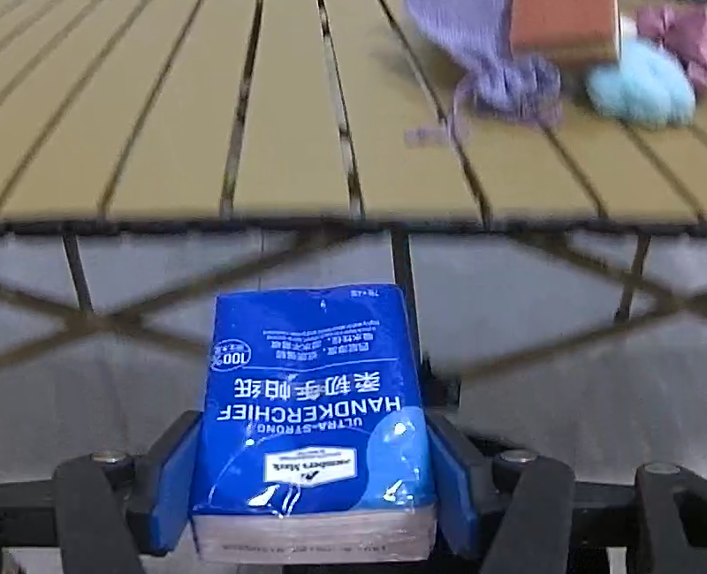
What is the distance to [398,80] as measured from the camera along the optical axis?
1.396ft

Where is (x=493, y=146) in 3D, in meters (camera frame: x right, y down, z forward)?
(0.078, -0.077, 0.353)

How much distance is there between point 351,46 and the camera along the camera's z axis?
48.6 centimetres

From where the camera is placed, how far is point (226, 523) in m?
0.129

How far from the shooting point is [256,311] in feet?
0.569

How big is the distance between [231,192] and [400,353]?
176 mm

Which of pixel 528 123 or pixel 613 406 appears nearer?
pixel 528 123

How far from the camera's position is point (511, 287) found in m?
1.055

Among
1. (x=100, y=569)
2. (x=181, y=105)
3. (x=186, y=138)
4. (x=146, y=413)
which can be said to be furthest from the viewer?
(x=146, y=413)

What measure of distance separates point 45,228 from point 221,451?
0.200 meters

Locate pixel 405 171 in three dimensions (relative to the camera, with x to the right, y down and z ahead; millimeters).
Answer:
(26, -57, 326)

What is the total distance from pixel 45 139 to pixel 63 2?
38.9 centimetres

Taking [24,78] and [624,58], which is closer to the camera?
[624,58]

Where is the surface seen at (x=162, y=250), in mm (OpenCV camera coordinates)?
(-330, -63, 1106)

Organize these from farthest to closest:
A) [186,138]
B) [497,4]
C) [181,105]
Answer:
[497,4] > [181,105] > [186,138]

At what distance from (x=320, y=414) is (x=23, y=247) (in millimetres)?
1125

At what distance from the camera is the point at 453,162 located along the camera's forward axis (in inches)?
13.23

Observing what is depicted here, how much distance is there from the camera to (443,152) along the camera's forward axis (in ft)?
1.134

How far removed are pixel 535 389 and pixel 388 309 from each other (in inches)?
29.99

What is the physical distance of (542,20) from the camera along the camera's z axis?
1.284ft

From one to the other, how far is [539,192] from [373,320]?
176 millimetres

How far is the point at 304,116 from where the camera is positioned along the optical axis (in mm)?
379

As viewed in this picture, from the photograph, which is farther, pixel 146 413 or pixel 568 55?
pixel 146 413
